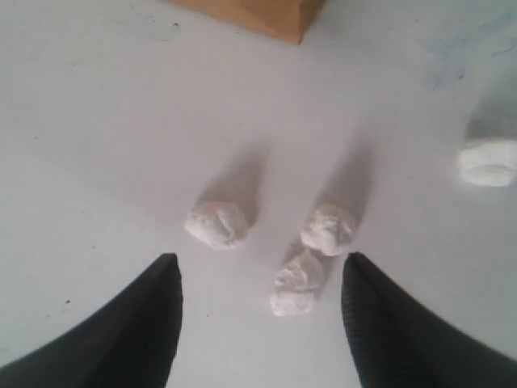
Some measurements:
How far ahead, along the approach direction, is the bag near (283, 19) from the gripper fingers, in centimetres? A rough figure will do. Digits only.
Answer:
8
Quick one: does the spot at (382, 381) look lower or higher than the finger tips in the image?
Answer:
Lower
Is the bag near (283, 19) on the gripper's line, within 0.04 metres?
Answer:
No
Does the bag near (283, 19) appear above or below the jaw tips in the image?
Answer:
Above
